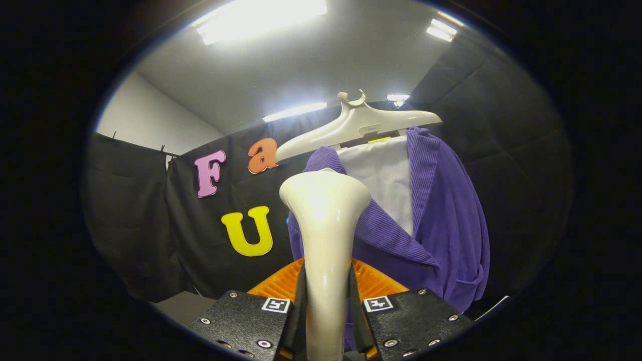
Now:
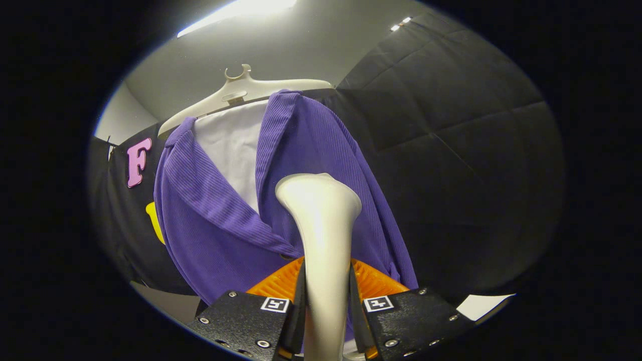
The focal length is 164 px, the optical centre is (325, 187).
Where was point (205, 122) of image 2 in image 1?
[350, 156]
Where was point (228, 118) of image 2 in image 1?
[374, 154]
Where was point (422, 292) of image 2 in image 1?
on the gripper
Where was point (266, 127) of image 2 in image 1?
[417, 169]
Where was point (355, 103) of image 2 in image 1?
hidden
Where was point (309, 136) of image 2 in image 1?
[446, 176]
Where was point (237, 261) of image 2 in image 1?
hidden
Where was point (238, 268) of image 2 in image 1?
hidden
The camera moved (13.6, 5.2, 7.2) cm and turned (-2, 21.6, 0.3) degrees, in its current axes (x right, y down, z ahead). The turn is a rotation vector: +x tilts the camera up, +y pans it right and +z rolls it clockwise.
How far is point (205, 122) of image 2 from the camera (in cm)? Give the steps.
Match in image 1: (350, 156)
Lens distortion: too large to triangulate
Depth: about 19.7 cm
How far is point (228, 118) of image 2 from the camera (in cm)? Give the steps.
Match in image 1: (374, 154)
Lens distortion: too large to triangulate
Depth: about 21.1 cm
